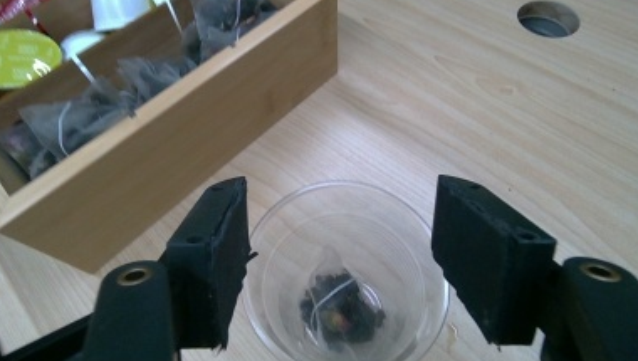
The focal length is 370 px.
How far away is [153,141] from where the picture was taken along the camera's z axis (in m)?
0.197

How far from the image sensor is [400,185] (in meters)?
0.245

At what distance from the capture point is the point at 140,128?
185 millimetres

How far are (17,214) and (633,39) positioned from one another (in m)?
0.437

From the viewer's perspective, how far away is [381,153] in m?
0.258

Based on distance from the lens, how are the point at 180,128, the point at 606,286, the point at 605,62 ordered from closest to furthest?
the point at 606,286 < the point at 180,128 < the point at 605,62

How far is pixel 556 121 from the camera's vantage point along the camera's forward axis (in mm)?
264

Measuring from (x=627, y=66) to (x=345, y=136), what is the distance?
9.01 inches

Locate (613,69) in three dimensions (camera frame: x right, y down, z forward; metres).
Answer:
(0.229, -0.086, 0.286)

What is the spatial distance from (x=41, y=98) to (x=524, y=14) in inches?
15.23

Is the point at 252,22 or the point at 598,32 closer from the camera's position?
the point at 252,22

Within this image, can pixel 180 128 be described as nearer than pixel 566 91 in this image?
Yes

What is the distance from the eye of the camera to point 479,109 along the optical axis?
0.272 meters

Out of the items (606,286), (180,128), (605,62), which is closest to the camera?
(606,286)

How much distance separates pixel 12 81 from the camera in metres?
0.215

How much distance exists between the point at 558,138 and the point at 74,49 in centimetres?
33.7

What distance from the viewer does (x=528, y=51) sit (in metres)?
0.300

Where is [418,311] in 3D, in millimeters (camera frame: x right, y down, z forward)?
(49, 65, 182)

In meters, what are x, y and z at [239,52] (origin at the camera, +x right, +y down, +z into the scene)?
(-0.046, -0.073, 0.208)

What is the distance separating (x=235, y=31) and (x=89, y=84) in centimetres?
9.9

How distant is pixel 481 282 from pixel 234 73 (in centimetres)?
17.8

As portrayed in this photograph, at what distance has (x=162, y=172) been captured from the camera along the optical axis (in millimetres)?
216

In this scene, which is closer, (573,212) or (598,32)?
(573,212)
